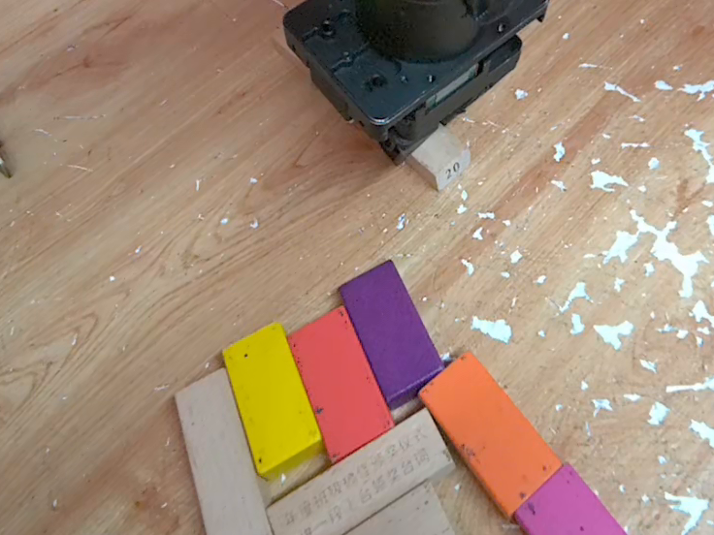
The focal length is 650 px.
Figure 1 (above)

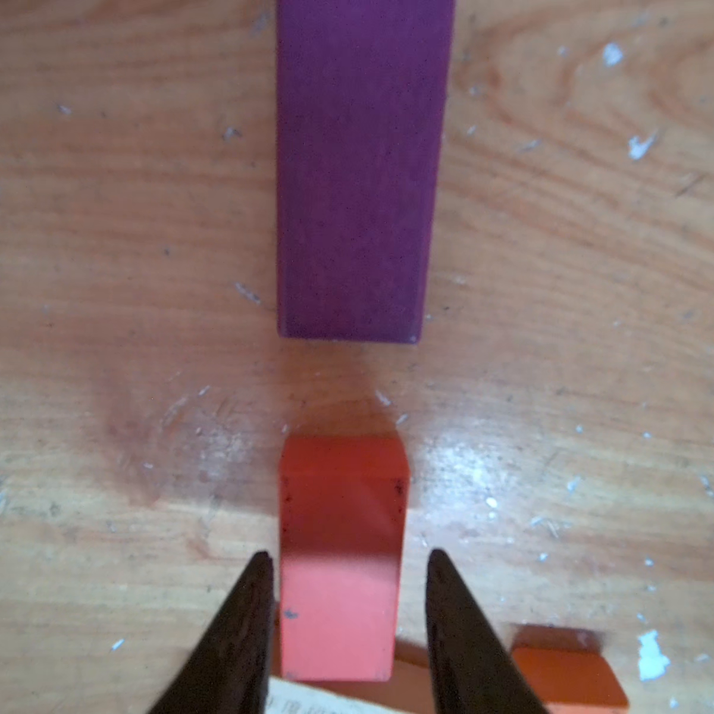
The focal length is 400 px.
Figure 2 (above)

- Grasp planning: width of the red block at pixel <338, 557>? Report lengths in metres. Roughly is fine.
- 0.03 meters
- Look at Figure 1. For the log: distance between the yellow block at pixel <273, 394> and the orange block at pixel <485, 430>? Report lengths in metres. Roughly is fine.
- The distance is about 0.10 meters.
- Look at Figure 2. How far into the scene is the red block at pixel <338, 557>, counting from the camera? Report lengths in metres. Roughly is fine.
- Somewhere near 0.09 meters.
